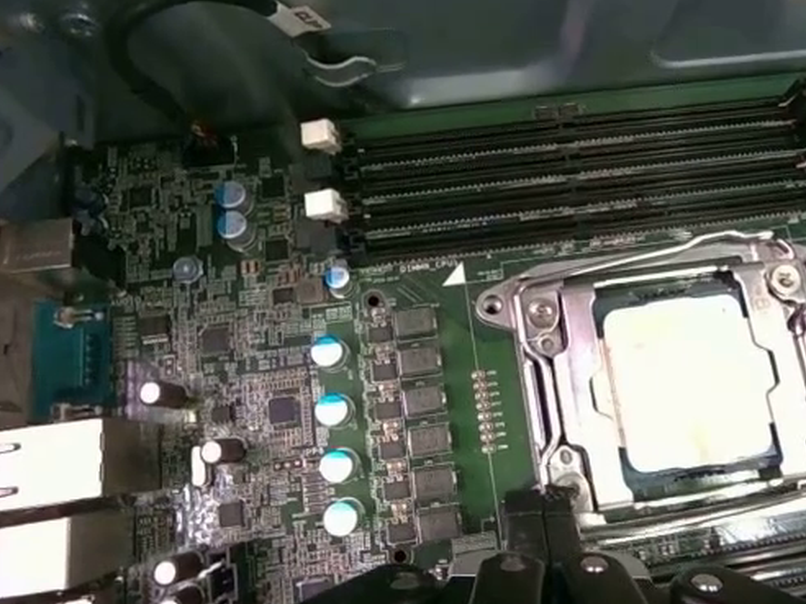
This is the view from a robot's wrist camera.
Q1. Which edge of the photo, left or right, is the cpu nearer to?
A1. right

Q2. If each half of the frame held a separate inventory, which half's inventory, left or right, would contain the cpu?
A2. right

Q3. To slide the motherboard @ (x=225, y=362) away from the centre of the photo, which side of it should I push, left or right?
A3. right

